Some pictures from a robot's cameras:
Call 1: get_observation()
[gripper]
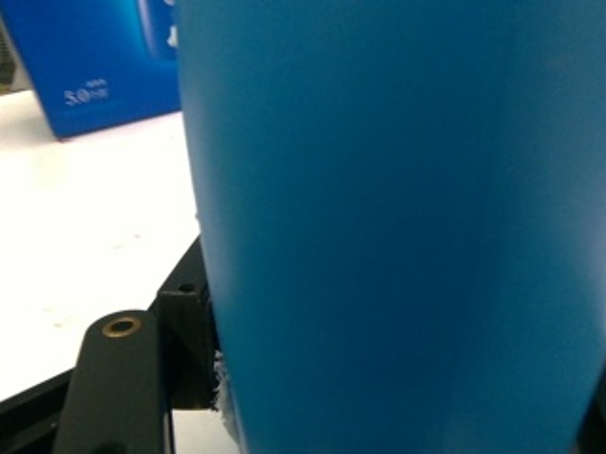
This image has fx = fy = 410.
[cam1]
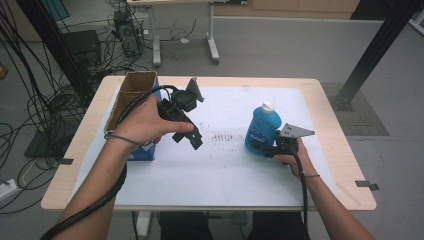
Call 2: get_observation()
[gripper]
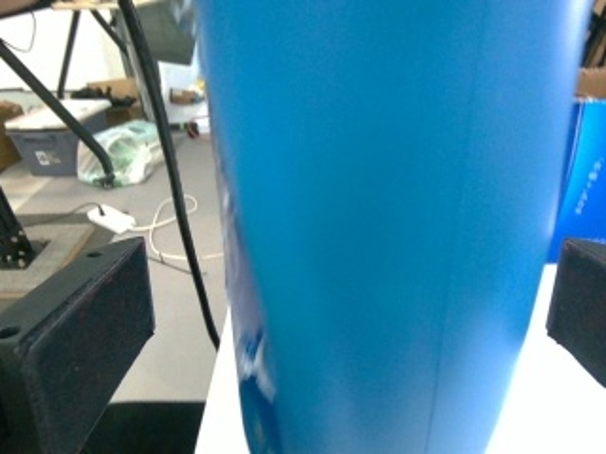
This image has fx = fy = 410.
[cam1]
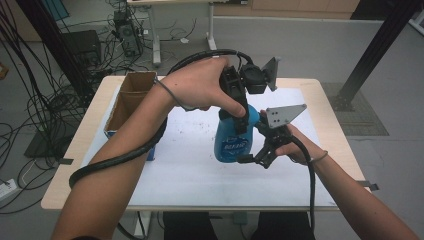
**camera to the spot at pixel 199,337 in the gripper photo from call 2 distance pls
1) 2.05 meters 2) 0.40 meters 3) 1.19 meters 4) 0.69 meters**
3

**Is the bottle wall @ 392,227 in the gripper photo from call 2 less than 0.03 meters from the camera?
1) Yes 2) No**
2

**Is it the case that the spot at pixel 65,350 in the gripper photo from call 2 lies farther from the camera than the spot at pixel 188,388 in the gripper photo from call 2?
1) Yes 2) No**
2

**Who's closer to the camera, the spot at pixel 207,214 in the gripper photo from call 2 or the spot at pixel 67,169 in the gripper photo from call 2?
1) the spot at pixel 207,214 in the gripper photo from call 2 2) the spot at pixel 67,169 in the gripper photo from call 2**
1

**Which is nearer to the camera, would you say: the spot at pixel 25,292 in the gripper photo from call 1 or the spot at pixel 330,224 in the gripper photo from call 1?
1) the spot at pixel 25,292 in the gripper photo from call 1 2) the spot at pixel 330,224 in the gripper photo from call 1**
2

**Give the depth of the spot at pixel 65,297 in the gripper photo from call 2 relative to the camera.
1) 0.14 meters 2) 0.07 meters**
2

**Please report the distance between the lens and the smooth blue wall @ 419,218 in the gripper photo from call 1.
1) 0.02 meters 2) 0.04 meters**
2

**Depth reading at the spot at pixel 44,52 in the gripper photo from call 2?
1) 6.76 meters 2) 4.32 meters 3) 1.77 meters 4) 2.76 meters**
4

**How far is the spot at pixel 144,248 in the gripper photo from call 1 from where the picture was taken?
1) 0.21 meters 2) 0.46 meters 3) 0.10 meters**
1

